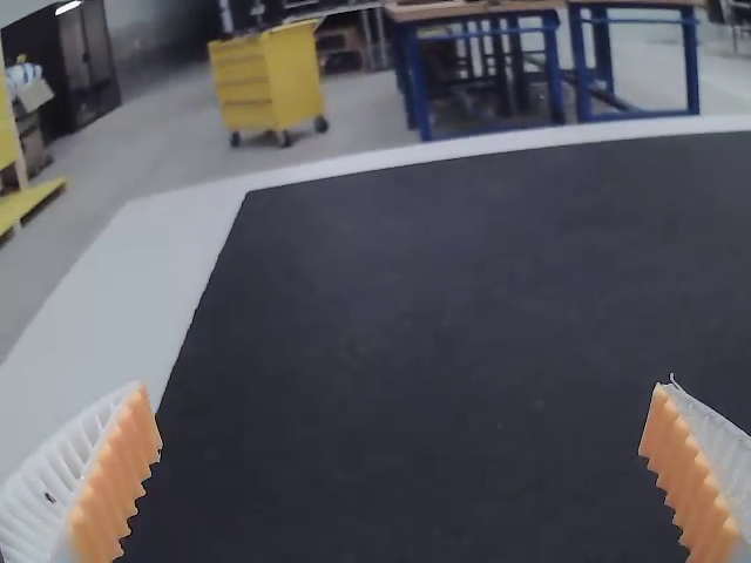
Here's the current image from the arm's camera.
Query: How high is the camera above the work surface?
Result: The lens's height over the work surface is 27.5 cm.
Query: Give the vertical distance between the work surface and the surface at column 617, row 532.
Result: Measured up from the work surface, the surface at column 617, row 532 is at 0.0 cm.
